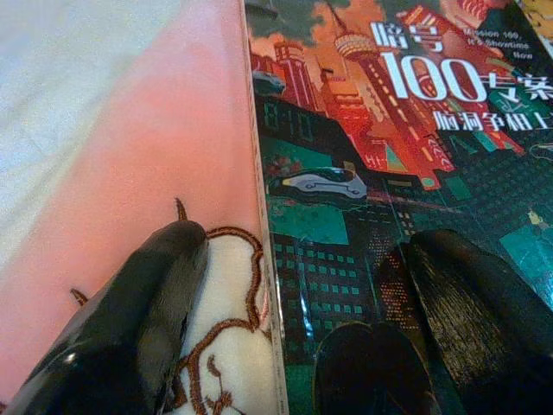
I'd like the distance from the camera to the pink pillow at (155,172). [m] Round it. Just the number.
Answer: 0.13
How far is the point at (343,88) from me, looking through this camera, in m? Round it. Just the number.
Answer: 0.13
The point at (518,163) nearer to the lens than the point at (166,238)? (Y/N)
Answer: N
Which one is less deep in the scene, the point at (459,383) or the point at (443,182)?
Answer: point at (459,383)
